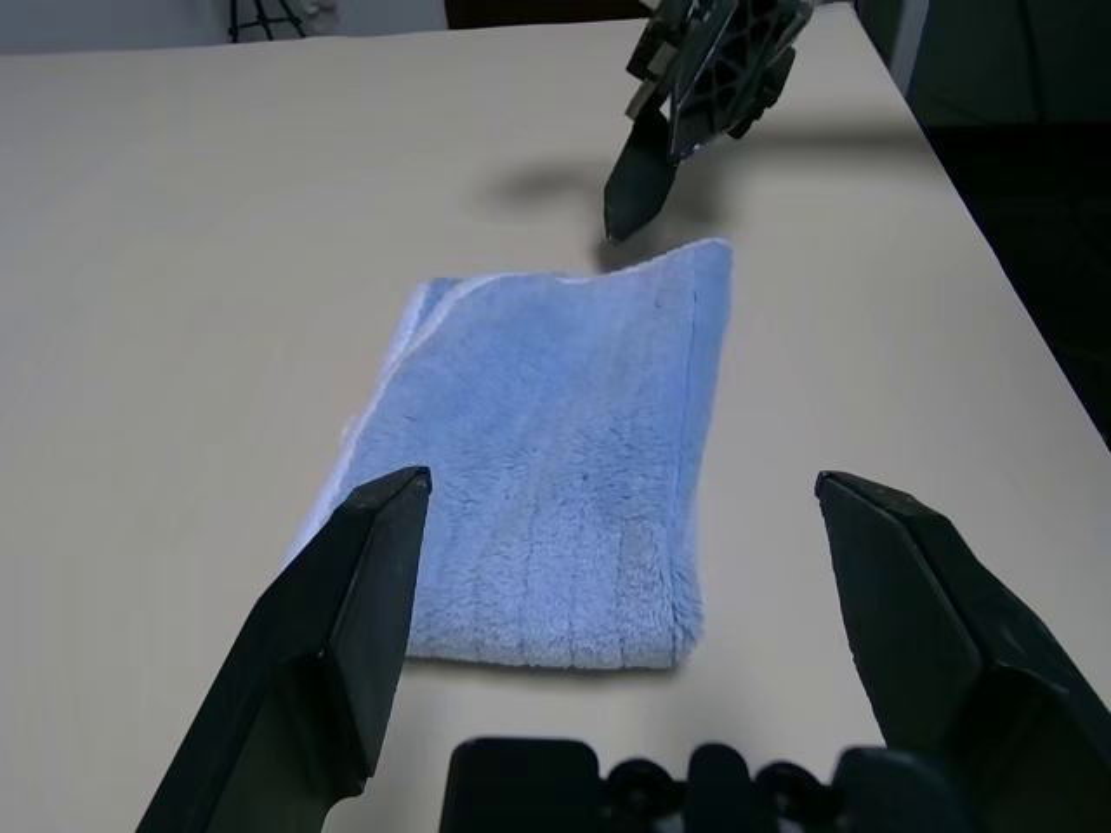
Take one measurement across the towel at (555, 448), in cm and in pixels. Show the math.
True size ≈ 13.8 cm
Endpoints: (347, 431), (700, 460)
Size in the image = sqrt((700 - 347)^2 + (460 - 431)^2) = 354 px
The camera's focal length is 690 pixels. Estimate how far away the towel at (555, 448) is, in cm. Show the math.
Depth = focal length * true size / size in the image = 690 * 13.8 / 354 = 26.9 cm
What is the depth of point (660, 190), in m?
0.34
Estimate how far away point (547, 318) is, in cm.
30.9
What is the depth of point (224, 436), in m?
0.29
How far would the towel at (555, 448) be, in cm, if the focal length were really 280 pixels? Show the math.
Depth = focal length * true size / size in the image = 280 * 13.8 / 354 = 10.9 cm
